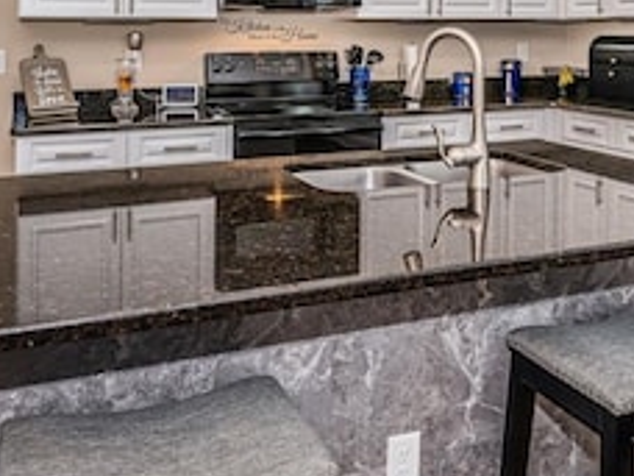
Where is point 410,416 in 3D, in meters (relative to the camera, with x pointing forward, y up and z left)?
(1.76, -0.34, -0.18)

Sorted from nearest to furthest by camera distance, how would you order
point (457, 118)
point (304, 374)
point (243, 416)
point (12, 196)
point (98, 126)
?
point (243, 416) → point (304, 374) → point (12, 196) → point (98, 126) → point (457, 118)

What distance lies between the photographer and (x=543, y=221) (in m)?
1.70

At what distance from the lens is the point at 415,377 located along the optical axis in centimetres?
175

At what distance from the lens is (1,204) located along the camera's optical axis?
6.05 ft

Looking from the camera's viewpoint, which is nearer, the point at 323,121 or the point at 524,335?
the point at 524,335

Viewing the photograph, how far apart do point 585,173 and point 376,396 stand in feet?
2.98

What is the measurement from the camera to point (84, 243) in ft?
5.02

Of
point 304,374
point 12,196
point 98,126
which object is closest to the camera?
point 304,374

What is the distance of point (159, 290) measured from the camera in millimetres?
1264

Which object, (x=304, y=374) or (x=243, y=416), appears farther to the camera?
(x=304, y=374)

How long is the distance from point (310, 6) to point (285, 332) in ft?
9.07

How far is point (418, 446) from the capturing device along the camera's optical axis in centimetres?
178

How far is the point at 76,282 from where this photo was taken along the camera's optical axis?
51.4 inches

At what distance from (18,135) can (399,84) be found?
6.95ft

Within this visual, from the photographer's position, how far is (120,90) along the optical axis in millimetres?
4094

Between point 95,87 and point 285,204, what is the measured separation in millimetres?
2543

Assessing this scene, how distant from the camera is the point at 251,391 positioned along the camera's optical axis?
4.75ft

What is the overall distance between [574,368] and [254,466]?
0.66 metres

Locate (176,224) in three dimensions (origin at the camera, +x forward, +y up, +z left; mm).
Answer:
(1680, 31, 274)

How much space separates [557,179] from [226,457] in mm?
1259

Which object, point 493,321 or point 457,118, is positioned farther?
point 457,118

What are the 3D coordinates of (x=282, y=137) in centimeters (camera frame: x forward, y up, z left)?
(392, 47, 16)
